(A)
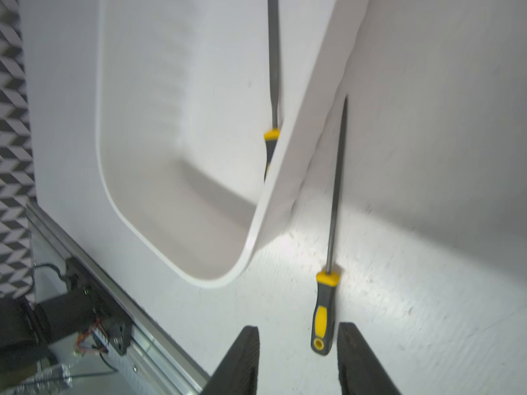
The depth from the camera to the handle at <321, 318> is 166 mm.
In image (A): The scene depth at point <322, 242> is 166 mm.
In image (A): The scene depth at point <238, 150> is 194 mm.
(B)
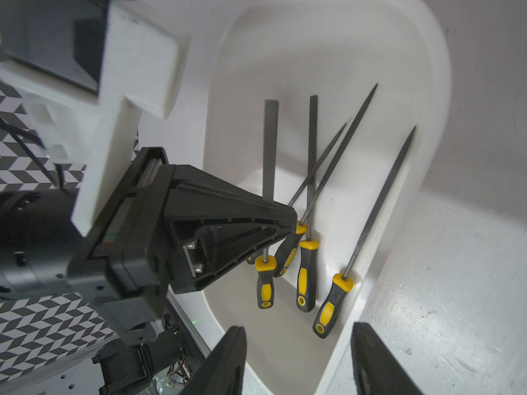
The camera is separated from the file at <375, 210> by 159 mm.
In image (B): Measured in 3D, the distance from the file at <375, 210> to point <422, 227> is 30 mm.
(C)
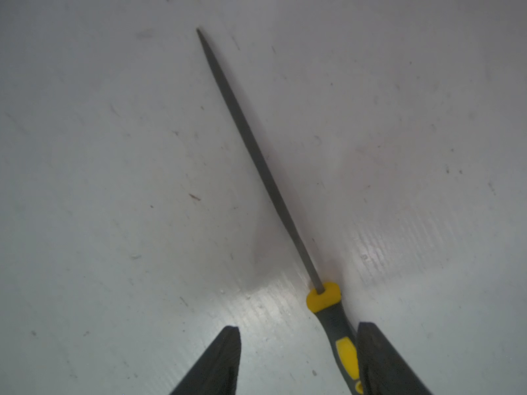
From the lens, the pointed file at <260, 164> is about 98 mm away.
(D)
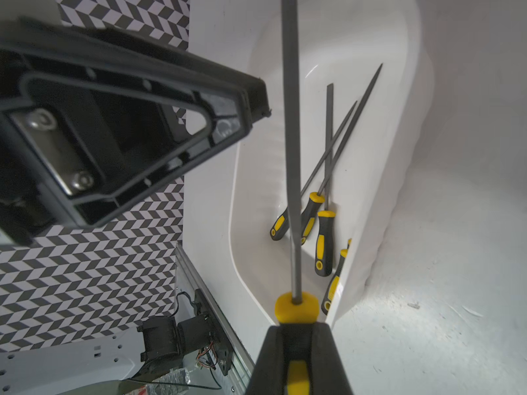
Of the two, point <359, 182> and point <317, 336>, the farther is point <359, 182>.
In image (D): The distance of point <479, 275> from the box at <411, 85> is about 121 mm.
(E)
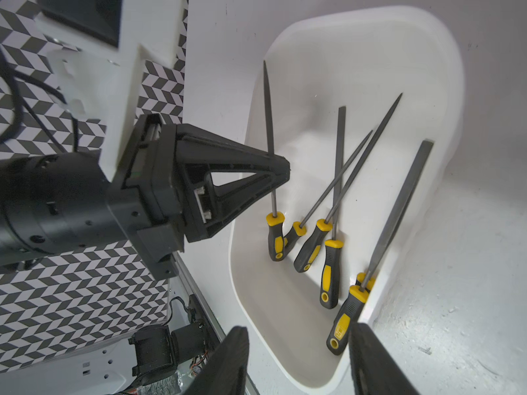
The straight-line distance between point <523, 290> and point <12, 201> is 288 mm.
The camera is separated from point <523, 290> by 118 mm.
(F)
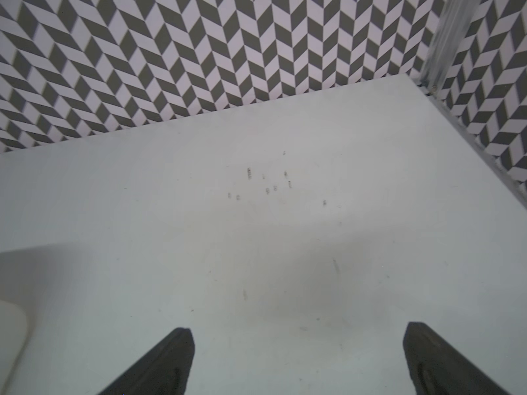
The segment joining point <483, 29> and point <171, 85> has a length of 501 mm.
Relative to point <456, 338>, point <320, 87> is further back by 248 mm.
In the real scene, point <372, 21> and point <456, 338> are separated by 419 mm, point to point.
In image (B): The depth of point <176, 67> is 81 mm.
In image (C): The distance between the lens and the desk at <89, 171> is 103 mm.
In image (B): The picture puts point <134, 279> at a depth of 97 mm.
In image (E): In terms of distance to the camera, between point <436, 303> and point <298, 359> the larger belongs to point <298, 359>.
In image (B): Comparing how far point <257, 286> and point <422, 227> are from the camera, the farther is point <257, 286>.
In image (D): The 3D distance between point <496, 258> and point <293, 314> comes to 138 mm.
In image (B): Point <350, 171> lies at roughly 173 mm from the camera.
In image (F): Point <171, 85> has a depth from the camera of 400 mm.
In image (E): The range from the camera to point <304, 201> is 240 mm.
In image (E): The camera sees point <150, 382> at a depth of 397 mm.
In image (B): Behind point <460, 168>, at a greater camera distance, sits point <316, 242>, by 72 mm.
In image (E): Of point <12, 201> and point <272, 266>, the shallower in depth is point <12, 201>.
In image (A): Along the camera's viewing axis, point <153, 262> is 290 mm out.
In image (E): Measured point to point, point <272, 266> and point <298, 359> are 96 mm apart.
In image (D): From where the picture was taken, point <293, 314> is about 84 mm away.
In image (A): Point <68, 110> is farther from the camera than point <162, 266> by 75 mm.
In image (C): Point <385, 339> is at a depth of 67 mm.
